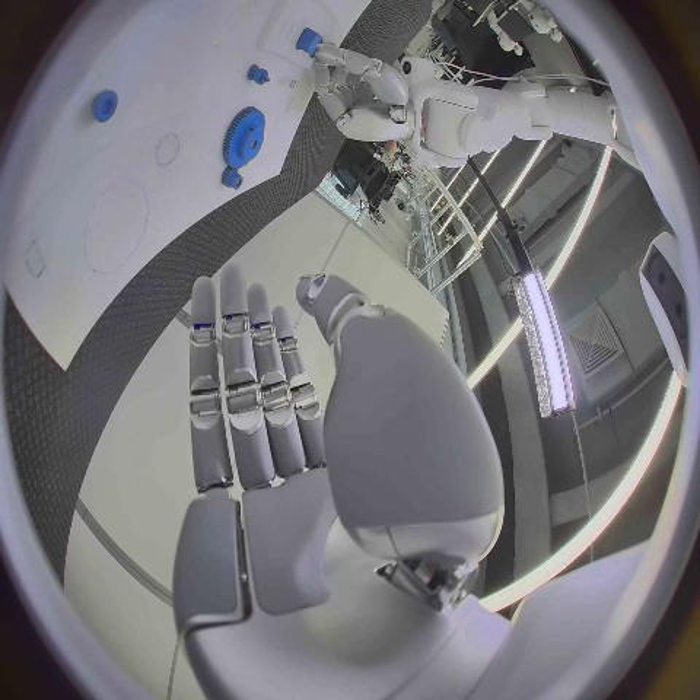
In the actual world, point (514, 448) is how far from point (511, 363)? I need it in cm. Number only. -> 81
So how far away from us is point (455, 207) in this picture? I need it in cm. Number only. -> 113
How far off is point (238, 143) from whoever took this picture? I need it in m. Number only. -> 0.15
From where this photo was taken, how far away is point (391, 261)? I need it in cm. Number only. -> 133
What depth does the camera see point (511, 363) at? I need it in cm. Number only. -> 184
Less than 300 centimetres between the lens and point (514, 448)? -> yes
